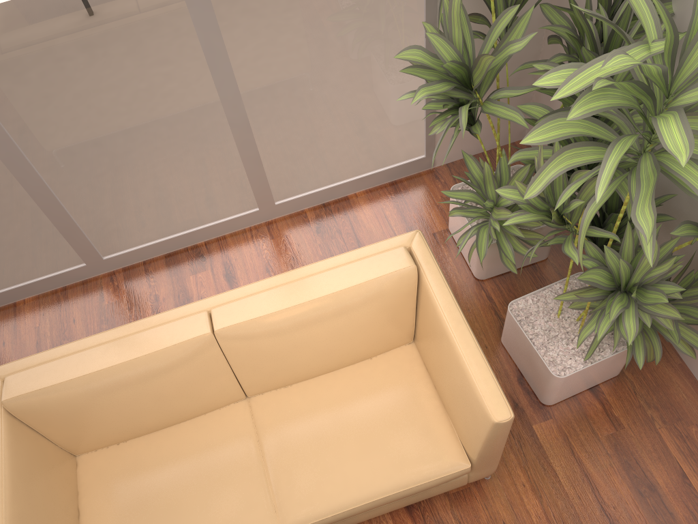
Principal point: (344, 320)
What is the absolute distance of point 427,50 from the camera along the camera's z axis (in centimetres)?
200

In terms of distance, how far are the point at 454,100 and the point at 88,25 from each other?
1484mm

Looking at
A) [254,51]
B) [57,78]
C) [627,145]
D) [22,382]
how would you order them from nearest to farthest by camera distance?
[627,145]
[22,382]
[57,78]
[254,51]

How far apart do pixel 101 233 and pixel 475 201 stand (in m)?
1.98

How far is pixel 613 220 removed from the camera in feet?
7.75

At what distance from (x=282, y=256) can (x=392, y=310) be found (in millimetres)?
1219

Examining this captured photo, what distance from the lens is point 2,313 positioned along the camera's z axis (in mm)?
3444

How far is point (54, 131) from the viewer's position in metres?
2.68

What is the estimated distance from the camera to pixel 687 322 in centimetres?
238

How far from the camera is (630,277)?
1.87 meters

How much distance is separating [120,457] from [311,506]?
83 cm

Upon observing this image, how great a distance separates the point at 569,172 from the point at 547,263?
67 cm

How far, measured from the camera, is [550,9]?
2378 millimetres

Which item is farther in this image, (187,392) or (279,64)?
(279,64)

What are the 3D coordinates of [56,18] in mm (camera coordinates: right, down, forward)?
(-1105, -1158, 2306)

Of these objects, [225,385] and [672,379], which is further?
[672,379]

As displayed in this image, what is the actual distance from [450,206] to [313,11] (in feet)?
3.85

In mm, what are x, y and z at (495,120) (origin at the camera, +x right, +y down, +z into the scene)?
(873, -1153, 3471)

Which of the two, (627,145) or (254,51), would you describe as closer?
(627,145)

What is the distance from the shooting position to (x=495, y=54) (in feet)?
6.58

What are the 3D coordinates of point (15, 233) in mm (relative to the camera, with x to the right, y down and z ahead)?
(-1680, -446, 3069)

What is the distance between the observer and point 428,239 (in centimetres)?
337

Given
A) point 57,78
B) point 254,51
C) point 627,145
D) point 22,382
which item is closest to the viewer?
point 627,145
